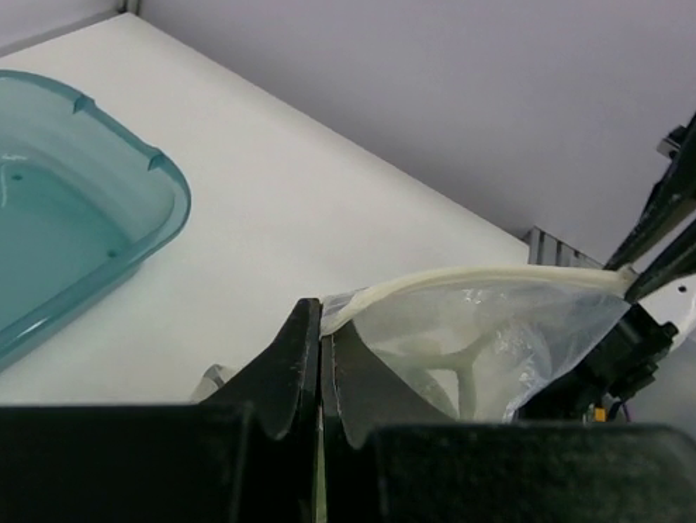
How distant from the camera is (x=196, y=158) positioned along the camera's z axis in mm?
645

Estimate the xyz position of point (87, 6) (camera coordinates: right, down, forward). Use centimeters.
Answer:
(-37.3, -36.6, 75.0)

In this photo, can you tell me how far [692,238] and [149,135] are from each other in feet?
1.867

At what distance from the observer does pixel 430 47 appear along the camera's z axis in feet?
2.428

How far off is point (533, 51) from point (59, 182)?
58.7 cm

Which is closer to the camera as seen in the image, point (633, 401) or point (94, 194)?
point (94, 194)

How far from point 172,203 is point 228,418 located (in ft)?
1.527

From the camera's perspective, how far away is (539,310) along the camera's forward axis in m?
0.217

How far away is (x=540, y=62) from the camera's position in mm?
711

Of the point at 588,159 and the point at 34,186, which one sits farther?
the point at 588,159

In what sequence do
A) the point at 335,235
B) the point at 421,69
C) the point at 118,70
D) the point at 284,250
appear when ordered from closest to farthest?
the point at 284,250 → the point at 335,235 → the point at 118,70 → the point at 421,69

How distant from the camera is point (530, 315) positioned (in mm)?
215

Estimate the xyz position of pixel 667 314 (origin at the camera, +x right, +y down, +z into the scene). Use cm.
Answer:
(28.1, 4.6, 49.9)

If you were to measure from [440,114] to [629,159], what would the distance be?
258mm

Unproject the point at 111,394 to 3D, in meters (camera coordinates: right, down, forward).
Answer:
(-0.183, 0.103, 0.418)

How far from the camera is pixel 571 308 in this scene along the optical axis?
0.761 ft

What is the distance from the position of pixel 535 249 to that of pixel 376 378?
2.527 feet

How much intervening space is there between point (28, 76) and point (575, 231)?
0.738 m

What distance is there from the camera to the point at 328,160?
2.478ft

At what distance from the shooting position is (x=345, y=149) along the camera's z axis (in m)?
0.793

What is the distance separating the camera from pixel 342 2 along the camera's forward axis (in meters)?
0.741

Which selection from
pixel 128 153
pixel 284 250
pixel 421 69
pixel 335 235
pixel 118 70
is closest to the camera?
pixel 128 153
